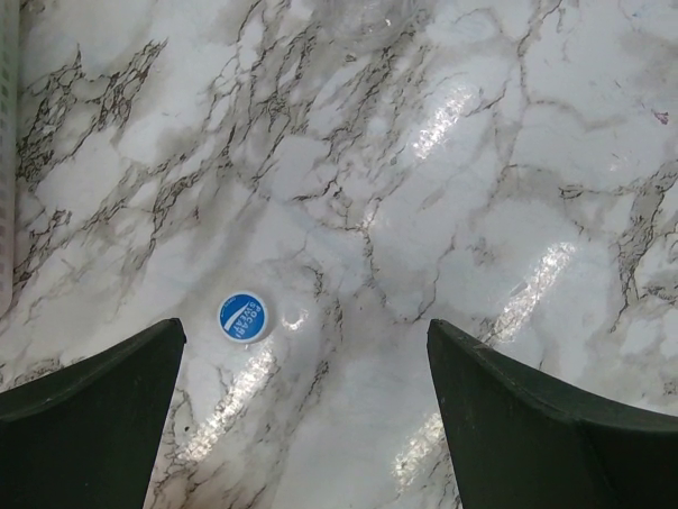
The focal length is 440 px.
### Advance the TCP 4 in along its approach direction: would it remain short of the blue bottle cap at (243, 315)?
nope

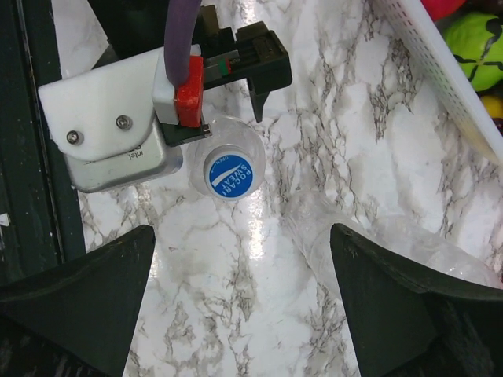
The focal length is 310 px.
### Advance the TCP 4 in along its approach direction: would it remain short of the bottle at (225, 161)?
nope

